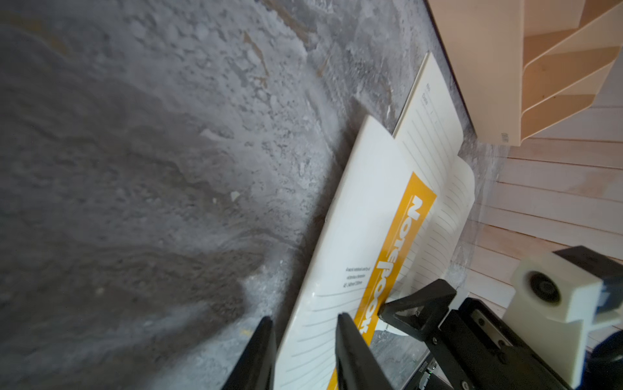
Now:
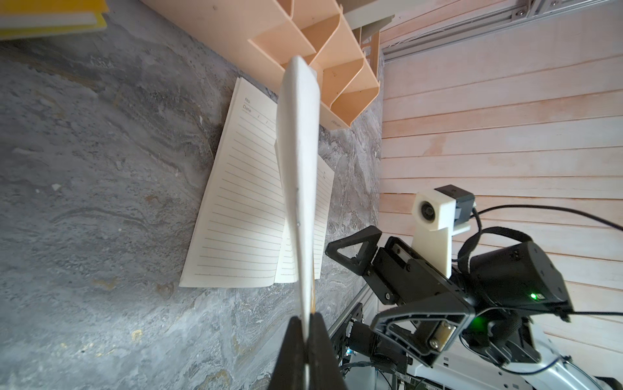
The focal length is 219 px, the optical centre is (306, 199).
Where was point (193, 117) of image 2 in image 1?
[383, 106]
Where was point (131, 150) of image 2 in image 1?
[318, 148]
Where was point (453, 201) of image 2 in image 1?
moved
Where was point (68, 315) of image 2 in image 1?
[208, 377]
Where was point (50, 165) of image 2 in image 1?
[236, 161]
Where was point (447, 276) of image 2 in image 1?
moved
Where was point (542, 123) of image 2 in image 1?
out of view
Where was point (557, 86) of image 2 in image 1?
out of view
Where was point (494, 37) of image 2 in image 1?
out of view
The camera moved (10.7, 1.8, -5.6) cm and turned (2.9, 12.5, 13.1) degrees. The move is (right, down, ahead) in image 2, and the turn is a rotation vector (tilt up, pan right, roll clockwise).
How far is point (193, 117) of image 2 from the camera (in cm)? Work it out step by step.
Match in image 1: (383, 106)
Lens distortion: small, but non-square pixels can throw off triangulation
Depth ~ 19.9 cm
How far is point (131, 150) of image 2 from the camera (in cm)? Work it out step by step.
Match in image 1: (318, 148)
Lens distortion: small
Corrected for the turn = (318, 148) rotated by (-2.9, -12.5, -13.1) degrees = (260, 163)
Shift in x = 260 - 131 = 129 px
Pixels from centre = 260 - 306 = -46 px
Depth = (focal length * move right - pixels from centre * move ahead) / shift = (219 * 10.7 - (-46) * (-5.6)) / 129 = (2343.3 - 257.6) / 129 = 2085.7 / 129 = 16.2 cm
